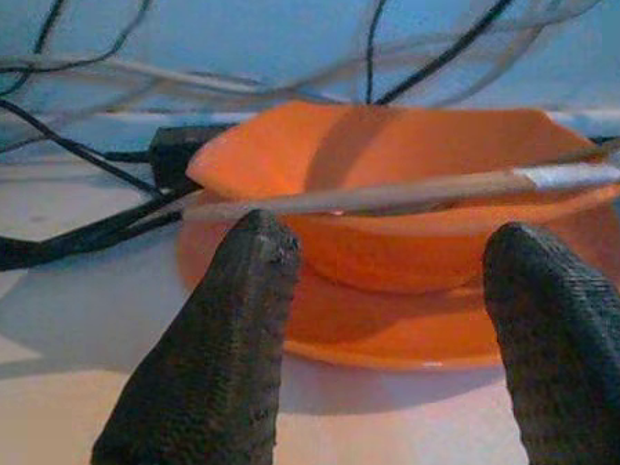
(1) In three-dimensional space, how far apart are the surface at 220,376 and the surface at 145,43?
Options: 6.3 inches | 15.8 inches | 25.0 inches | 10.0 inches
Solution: 15.8 inches
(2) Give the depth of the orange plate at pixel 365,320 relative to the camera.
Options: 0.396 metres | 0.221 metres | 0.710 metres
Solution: 0.221 metres
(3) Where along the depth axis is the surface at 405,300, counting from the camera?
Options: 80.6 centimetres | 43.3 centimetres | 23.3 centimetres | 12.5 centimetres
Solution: 23.3 centimetres
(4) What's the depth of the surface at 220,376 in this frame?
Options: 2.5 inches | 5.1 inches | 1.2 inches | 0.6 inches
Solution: 2.5 inches
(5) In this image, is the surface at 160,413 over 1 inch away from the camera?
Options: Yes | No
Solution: Yes
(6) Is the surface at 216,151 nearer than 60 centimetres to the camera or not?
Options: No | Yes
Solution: Yes
